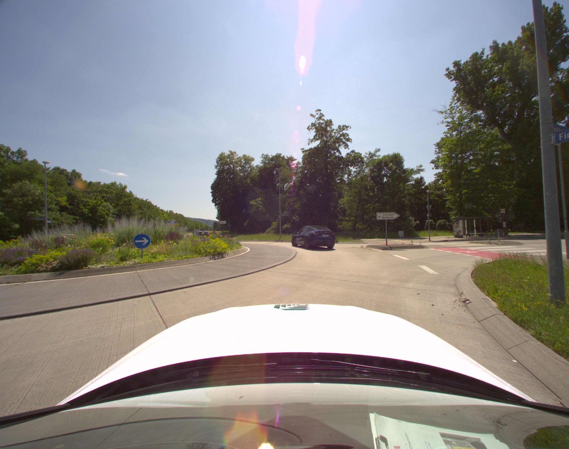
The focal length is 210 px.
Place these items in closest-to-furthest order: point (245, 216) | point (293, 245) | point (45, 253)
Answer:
point (45, 253)
point (293, 245)
point (245, 216)

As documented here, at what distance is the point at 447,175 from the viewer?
33.6 m

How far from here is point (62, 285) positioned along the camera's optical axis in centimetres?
543

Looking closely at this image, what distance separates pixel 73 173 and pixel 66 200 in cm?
1036

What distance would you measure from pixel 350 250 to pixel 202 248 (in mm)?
8346

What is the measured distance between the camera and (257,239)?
2679cm

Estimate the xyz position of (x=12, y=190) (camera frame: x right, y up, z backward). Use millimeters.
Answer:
(-40851, 4814, -31478)

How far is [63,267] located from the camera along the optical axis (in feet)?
21.2

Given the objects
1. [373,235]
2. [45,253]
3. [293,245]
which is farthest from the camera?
[373,235]

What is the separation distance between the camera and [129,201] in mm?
59264

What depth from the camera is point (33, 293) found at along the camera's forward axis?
4.80 meters

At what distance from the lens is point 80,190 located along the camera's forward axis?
4846 cm

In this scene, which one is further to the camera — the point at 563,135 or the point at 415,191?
the point at 415,191

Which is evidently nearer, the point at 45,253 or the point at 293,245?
the point at 45,253

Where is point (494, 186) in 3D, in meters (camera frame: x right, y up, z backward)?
(28.14, 4.99, -29.06)

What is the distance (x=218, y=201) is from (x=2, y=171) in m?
33.6

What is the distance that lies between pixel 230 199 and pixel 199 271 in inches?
1860

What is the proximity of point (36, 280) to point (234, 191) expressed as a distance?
1902 inches

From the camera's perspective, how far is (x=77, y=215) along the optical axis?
140 ft

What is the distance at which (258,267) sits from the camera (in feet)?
24.4

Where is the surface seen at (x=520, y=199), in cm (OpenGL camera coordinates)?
(3602, 361, -3303)

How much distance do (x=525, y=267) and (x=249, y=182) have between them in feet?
185

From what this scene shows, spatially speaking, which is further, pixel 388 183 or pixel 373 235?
pixel 388 183
